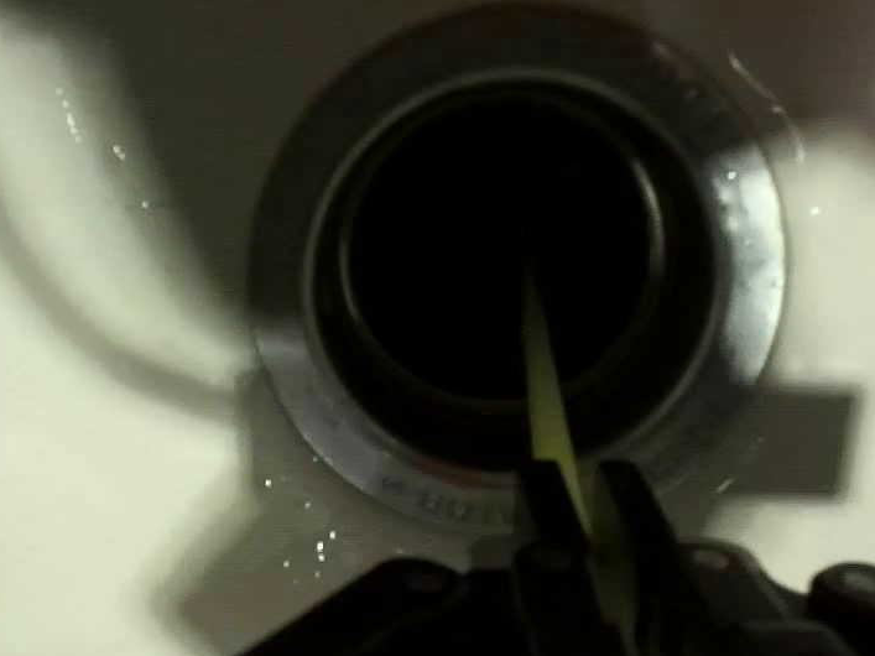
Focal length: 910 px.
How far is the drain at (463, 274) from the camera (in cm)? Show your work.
Actual size ≈ 11.3 cm
Edges: (252, 332), (776, 190)
Apparent size = √((776 - 252)² + (332 - 190)²) = 543 px
Depth = focal length × actual size / apparent size = 910 × 11.3 / 543 = 18.9 cm
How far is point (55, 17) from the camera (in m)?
0.172
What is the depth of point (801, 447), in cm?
20.4
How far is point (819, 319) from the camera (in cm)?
19.5
